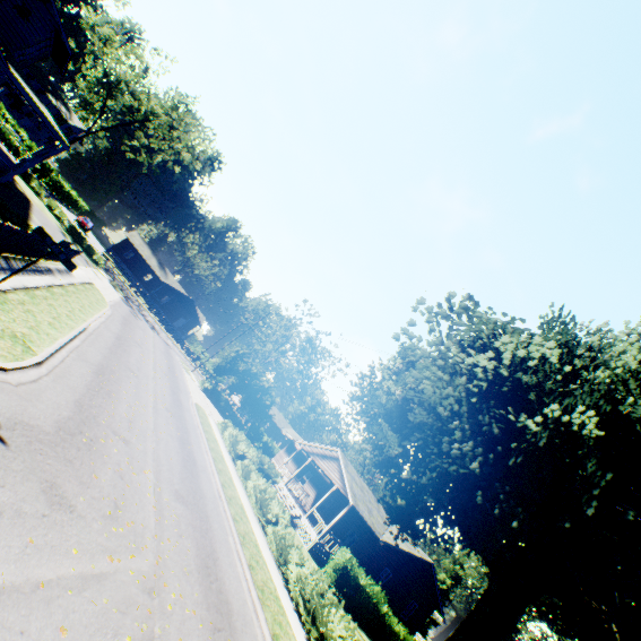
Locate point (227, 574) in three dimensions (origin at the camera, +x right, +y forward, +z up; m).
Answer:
(-2.65, 10.22, -7.29)

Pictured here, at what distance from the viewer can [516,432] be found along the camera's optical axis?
38.8 feet

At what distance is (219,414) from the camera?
3893 centimetres

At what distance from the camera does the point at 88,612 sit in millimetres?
4991

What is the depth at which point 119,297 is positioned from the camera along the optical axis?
33.3m

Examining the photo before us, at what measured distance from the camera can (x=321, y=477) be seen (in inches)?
1492

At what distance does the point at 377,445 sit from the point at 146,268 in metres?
62.5

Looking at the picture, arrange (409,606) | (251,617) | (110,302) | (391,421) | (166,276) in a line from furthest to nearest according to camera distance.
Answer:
(166,276)
(409,606)
(110,302)
(391,421)
(251,617)

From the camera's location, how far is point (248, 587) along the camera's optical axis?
35.9 ft

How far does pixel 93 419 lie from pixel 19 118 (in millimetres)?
75644

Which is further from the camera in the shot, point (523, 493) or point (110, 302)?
point (110, 302)

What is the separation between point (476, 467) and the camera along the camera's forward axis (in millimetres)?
11495

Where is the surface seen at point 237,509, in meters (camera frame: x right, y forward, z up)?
(-3.70, 16.08, -8.49)

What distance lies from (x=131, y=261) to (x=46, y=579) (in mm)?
69890

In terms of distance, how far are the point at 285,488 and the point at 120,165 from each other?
80.2 meters

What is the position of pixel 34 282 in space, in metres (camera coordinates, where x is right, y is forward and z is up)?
(-10.67, 13.50, 1.42)

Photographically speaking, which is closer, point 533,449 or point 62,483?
point 62,483

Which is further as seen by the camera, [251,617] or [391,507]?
[391,507]

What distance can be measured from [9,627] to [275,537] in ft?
47.5

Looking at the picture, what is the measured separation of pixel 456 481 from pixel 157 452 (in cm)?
1207

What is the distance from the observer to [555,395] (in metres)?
11.0

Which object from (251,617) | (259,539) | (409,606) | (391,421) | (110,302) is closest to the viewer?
(251,617)

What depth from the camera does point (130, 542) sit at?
23.3ft
